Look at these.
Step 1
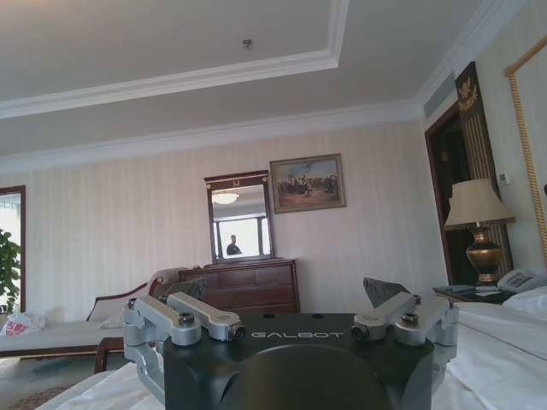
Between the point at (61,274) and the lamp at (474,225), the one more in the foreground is the lamp at (474,225).
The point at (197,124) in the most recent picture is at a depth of 365 cm.
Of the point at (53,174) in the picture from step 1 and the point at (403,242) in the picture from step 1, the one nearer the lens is the point at (403,242) in the picture from step 1.
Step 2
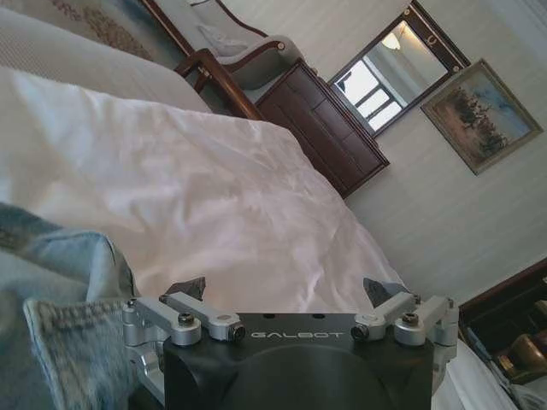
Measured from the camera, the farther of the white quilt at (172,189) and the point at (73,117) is the white quilt at (172,189).
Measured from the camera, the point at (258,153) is 89 cm away.
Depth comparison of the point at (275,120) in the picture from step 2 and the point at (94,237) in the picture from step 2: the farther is the point at (275,120) in the picture from step 2.
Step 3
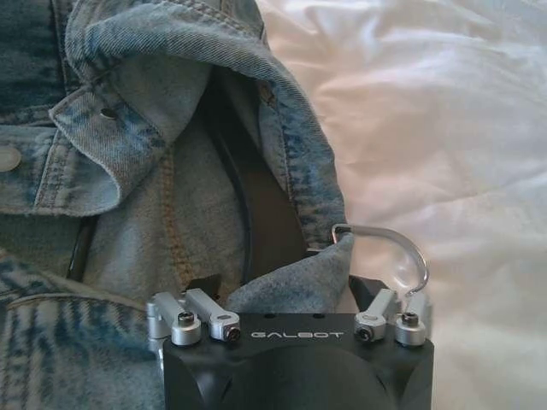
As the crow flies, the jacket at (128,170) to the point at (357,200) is 17 cm.
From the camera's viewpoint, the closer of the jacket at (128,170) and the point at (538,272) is the jacket at (128,170).
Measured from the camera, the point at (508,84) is 38 cm away.
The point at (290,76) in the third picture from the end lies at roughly 288 cm from the camera.
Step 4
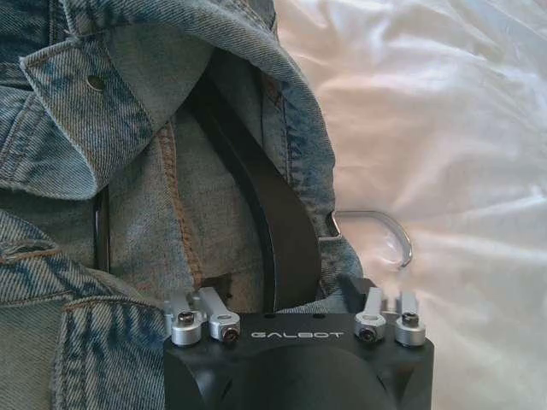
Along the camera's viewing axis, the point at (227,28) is 19 cm out.
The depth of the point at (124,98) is 19 cm.
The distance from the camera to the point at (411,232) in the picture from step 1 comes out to 344 cm.
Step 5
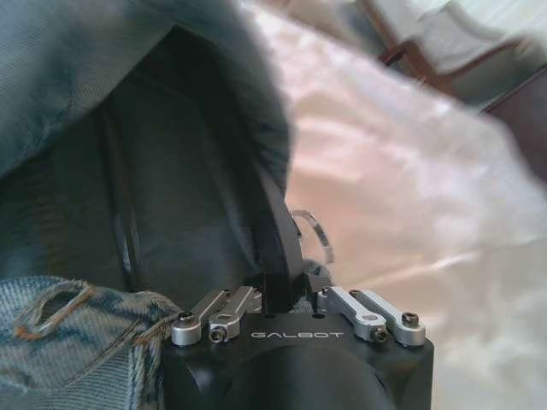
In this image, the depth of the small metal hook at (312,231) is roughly 37 cm.
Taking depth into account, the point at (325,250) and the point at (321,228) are 3 cm apart.
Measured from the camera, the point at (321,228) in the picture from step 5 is 38 cm away.
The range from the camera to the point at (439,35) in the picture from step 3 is 40 cm.
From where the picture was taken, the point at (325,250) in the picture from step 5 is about 37 cm away.
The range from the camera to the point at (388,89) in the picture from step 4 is 34 cm.
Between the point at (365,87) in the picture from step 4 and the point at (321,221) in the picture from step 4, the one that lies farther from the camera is the point at (365,87) in the picture from step 4.
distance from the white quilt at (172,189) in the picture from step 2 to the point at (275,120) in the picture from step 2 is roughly 251 cm
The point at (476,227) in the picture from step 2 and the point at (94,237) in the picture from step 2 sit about 338 cm from each other.
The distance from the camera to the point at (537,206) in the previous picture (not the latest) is 33 cm.
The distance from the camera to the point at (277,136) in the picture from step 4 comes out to 23 cm.
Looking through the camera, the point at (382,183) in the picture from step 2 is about 313 cm away.
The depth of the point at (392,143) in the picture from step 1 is 360 cm.
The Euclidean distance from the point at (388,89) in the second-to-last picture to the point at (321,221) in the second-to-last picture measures 18 cm.
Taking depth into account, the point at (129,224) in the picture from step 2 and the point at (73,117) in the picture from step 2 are 14 cm apart.
